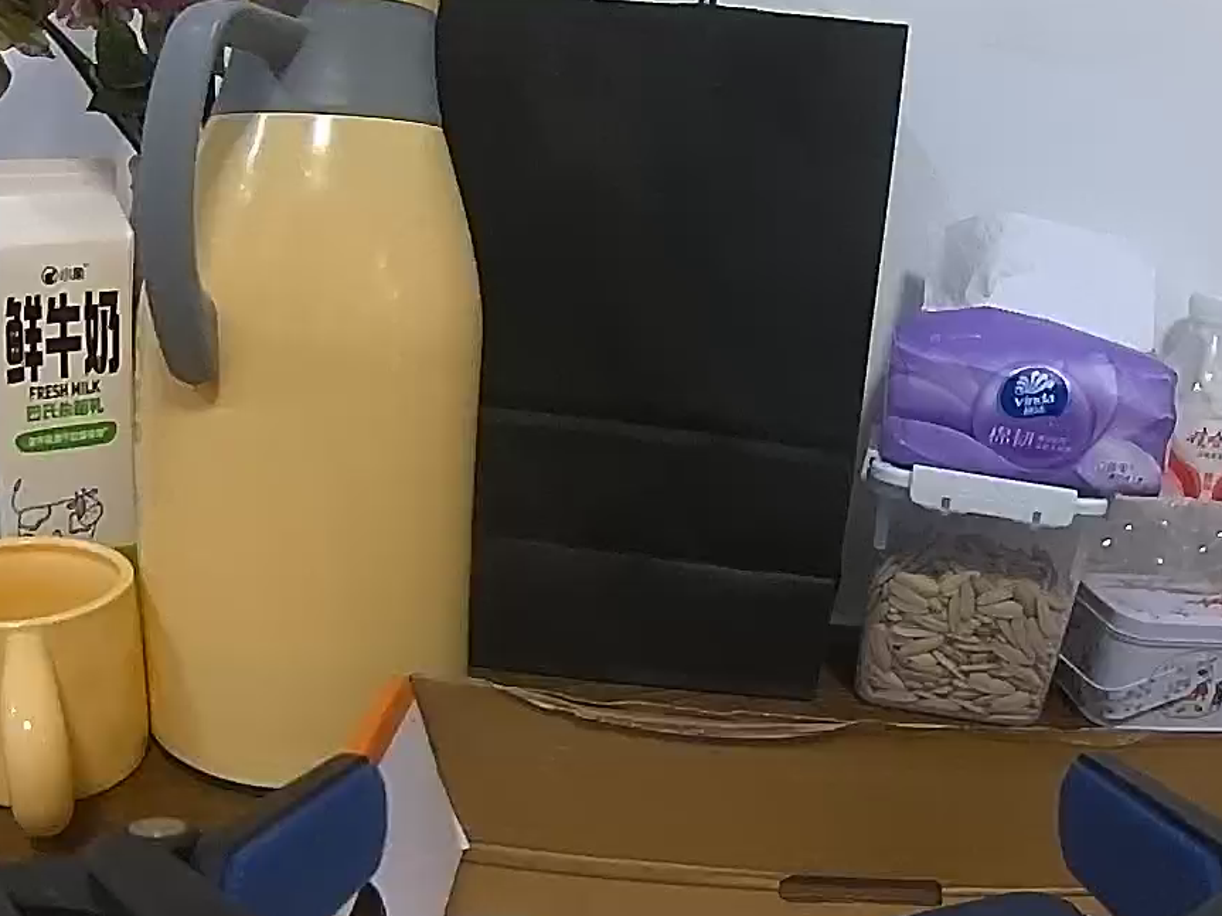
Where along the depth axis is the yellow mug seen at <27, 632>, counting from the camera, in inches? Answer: 11.8 inches
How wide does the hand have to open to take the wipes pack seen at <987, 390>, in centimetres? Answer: 7.6 centimetres
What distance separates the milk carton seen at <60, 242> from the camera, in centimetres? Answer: 39.6 centimetres
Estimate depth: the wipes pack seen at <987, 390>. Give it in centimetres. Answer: 46.6 centimetres
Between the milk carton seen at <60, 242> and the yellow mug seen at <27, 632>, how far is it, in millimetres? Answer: 196 millimetres
